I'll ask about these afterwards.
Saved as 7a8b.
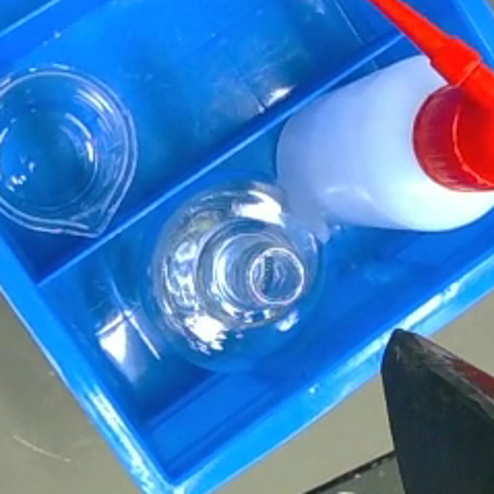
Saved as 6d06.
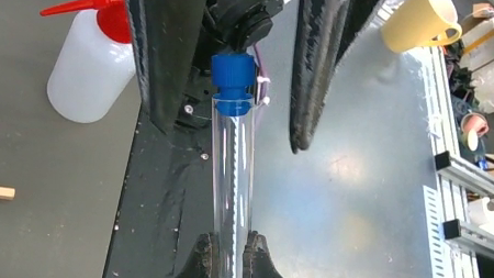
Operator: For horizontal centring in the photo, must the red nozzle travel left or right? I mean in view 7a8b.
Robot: Left.
